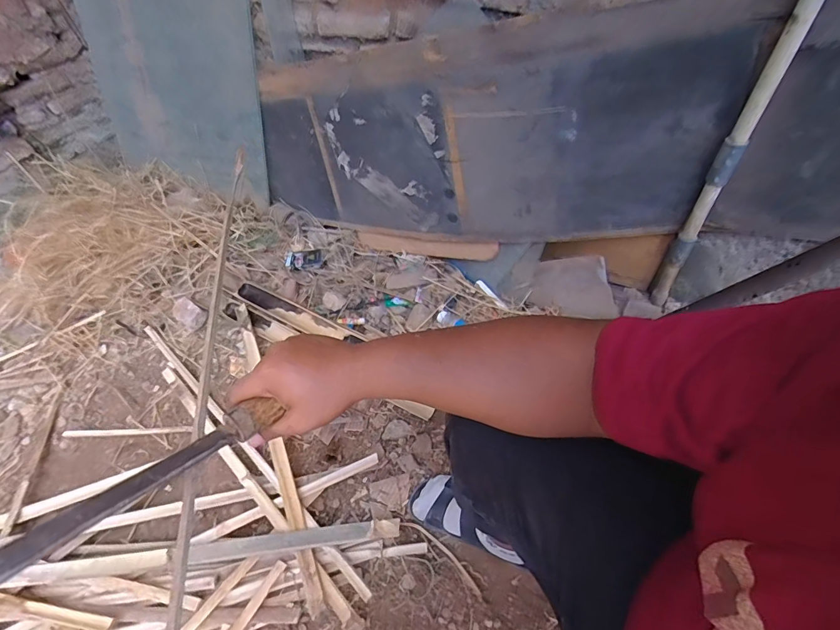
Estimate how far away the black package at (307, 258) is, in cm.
115.6
